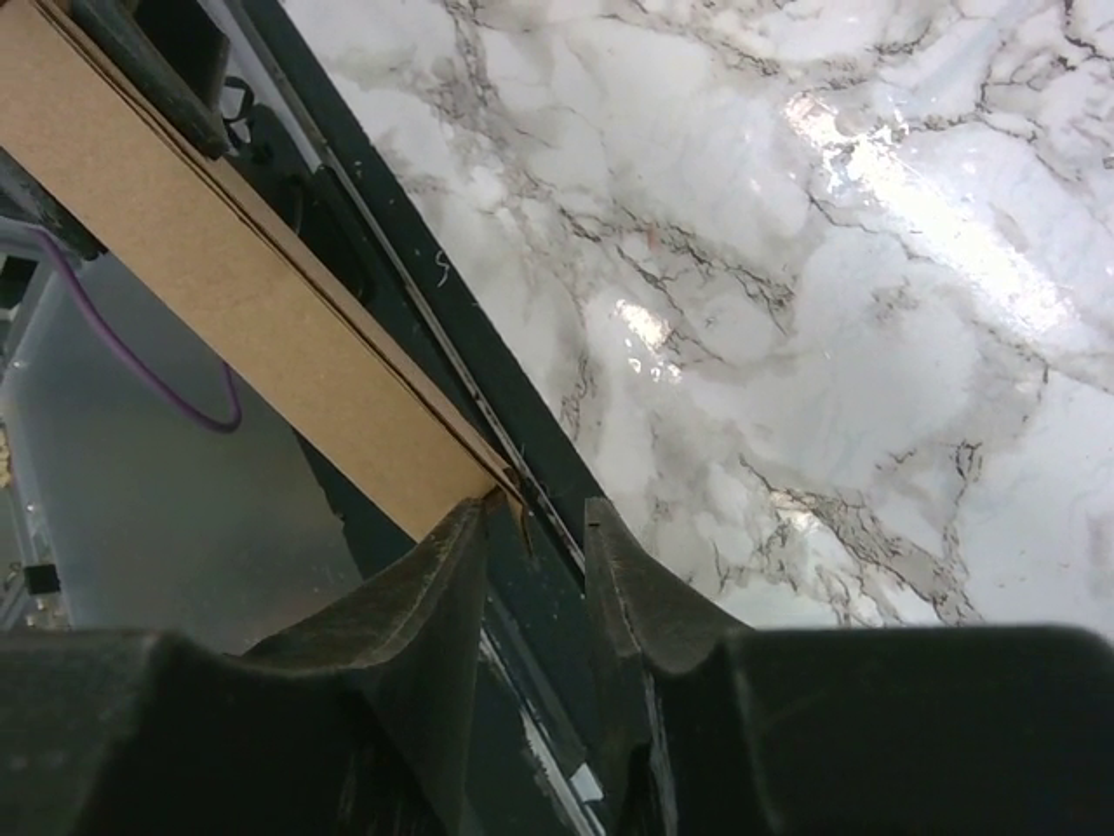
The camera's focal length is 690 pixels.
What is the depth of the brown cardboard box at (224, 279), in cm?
13.8
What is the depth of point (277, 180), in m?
0.440
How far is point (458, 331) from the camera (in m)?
0.372
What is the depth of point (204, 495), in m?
0.511
